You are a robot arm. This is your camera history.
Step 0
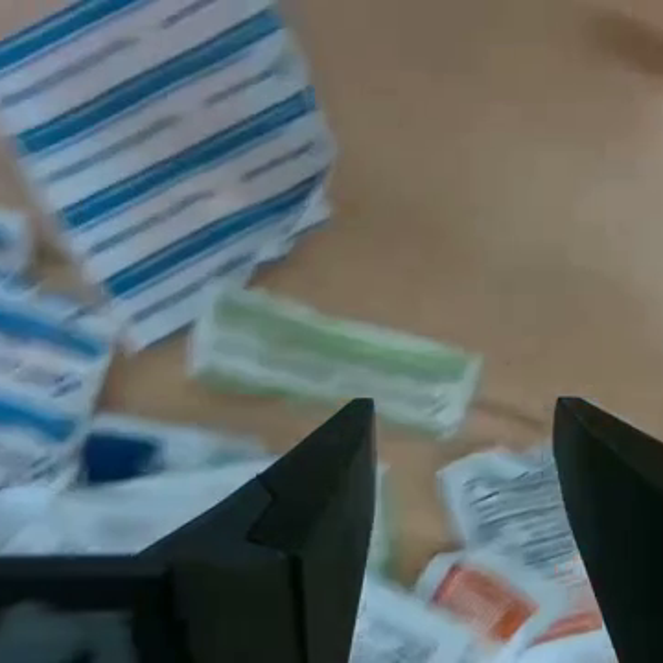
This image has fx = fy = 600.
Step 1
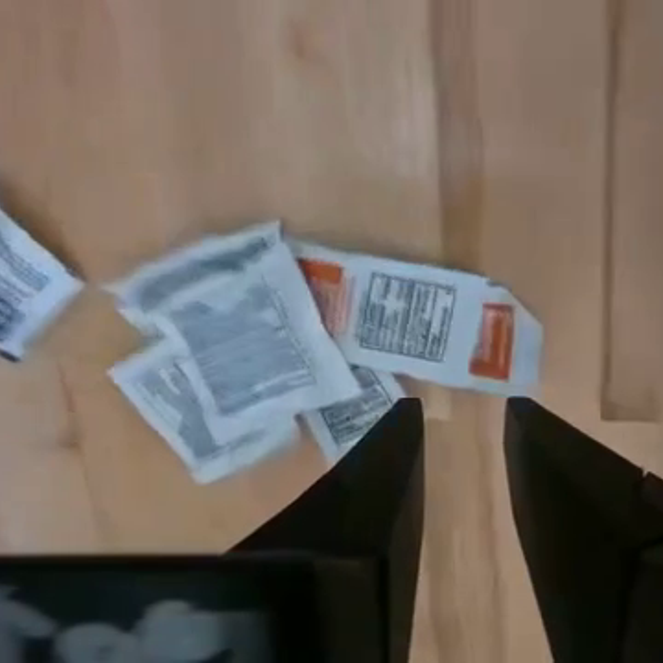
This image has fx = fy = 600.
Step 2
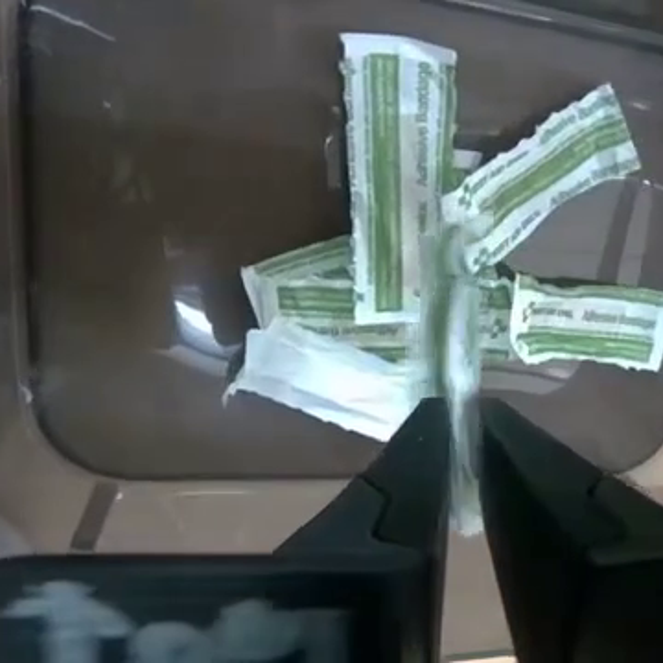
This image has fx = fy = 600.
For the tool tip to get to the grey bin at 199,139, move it 58 millimetres left, 49 millimetres up and 40 millimetres forward.
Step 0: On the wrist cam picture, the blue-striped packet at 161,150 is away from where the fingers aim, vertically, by 47 millimetres up.
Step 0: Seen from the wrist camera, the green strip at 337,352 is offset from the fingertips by 29 millimetres left.
